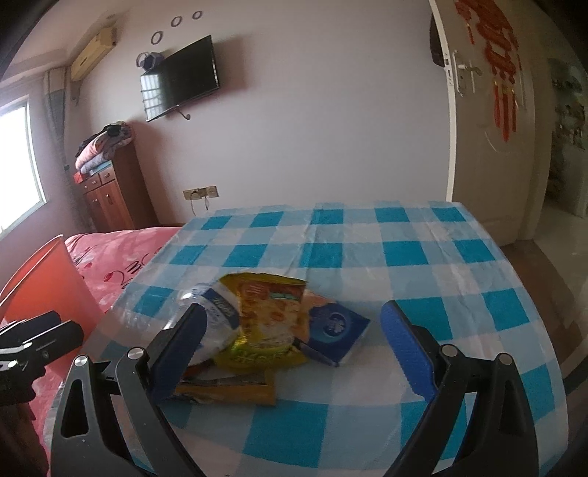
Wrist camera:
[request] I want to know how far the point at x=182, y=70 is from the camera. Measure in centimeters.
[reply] 103.5 centimeters.
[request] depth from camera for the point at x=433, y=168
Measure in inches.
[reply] 45.8 inches.
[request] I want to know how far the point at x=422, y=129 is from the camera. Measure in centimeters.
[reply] 105.7 centimeters.
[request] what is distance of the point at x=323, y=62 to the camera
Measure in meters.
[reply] 0.979 meters.
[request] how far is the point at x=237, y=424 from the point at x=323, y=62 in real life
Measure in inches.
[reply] 57.3 inches.
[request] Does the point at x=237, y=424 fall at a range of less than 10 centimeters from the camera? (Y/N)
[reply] N.
